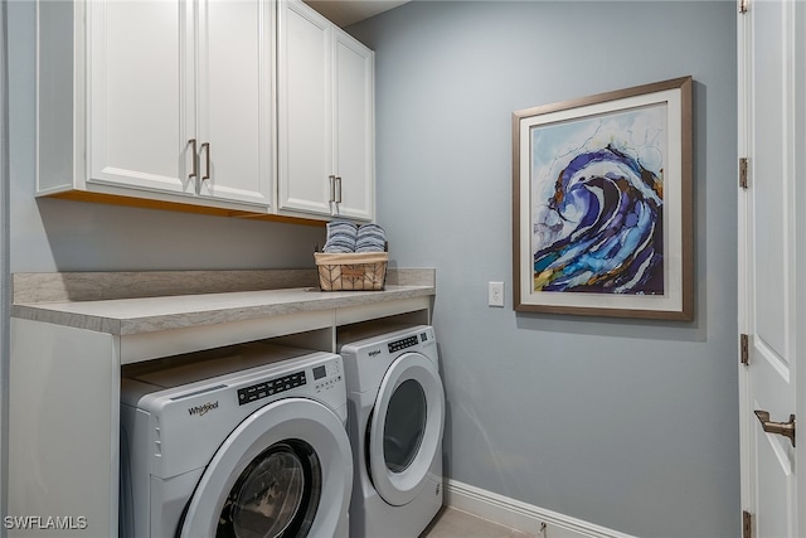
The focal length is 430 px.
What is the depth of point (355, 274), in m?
1.935
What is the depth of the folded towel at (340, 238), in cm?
202.1
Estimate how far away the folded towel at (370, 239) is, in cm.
207.0
